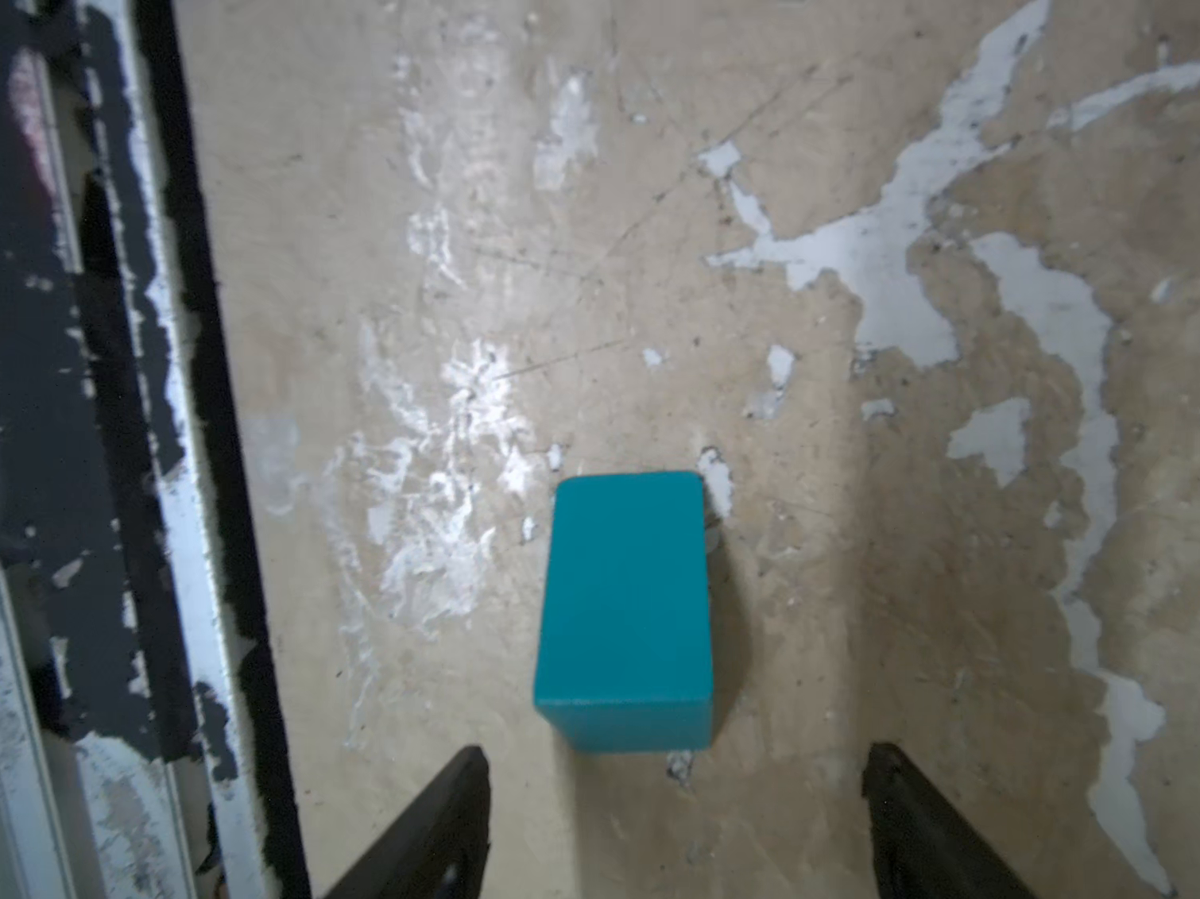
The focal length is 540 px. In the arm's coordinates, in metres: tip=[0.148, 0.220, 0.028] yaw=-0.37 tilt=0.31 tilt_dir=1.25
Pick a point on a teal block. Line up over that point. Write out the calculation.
Teal block: at (625, 646)
Going straight down, the gripper lands at: (669, 742)
Error right in the picture ≈ -0.007 m
Error up in the picture ≈ 0.024 m
Picture right, in the arm's axes = (cos(yaw), sin(yaw)) = (cos(-0.37), sin(-0.37)) = (0.932, -0.362)
Picture up, in the arm's axes = (-sin(yaw), cos(yaw)) = (0.362, 0.932)
Move = error right · picture right + error up · picture up = -0.007 · (0.932, -0.362) + 0.024 · (0.362, 0.932) = (0.002, 0.025) m
Goal = tip + move = (0.148, 0.220) + (0.002, 0.025) = (0.150, 0.245) m
Length of the move = √(0.002² + 0.025²) = 0.025 m
Lined up before the move (within 0.02 m)? 0.025 ≥ 0.02, so no
